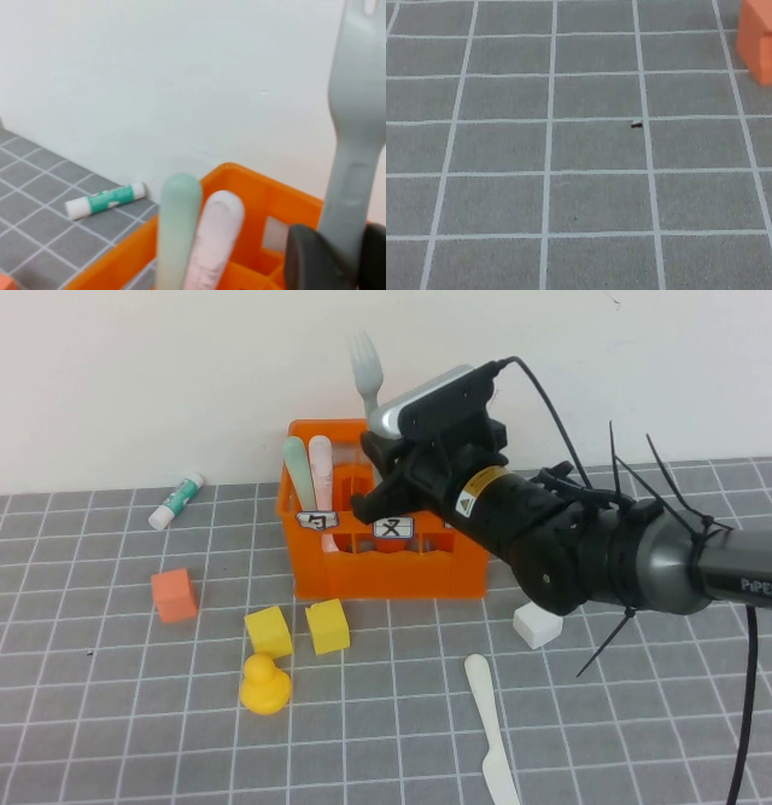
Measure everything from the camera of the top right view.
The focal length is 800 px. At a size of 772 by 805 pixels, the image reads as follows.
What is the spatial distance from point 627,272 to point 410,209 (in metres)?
0.10

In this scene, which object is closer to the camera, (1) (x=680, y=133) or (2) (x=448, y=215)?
(2) (x=448, y=215)

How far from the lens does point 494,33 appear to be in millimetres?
476

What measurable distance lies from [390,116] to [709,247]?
0.589ft

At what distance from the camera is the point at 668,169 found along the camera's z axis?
38.5cm

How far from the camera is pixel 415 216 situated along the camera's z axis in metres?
0.36

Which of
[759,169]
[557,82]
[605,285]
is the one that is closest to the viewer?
[605,285]

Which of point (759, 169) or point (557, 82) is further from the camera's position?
point (557, 82)

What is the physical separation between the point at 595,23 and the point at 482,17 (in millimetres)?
68

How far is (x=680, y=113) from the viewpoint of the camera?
417mm

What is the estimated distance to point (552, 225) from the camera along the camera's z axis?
358mm

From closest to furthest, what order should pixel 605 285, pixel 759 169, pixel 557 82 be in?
pixel 605 285 < pixel 759 169 < pixel 557 82

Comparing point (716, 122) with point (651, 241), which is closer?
point (651, 241)

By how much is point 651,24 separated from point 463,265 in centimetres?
20.6

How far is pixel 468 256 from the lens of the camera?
0.34 meters

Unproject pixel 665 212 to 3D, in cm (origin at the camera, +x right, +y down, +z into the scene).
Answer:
(3.9, 3.1, 36.3)

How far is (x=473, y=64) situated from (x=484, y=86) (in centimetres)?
2.2

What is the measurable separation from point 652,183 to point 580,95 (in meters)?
0.08

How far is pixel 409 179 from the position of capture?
382 mm

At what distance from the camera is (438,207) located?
1.208 feet

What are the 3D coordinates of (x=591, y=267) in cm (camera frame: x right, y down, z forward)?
(0.5, 5.2, 33.9)

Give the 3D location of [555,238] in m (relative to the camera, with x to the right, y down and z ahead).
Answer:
(-0.011, 0.041, 0.353)

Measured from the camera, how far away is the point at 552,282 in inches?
13.15
